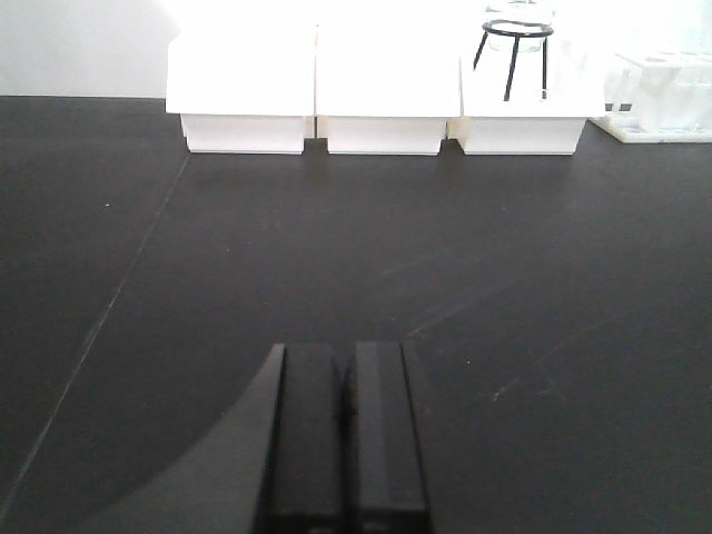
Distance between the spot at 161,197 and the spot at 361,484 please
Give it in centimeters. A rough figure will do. 48 cm.
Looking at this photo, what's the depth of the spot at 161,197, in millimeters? 521 mm.
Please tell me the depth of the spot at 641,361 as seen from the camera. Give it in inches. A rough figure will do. 14 in.
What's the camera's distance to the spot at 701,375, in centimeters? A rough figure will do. 33 cm.
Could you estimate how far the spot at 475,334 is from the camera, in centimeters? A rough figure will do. 36 cm.
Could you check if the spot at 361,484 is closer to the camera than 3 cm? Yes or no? No.
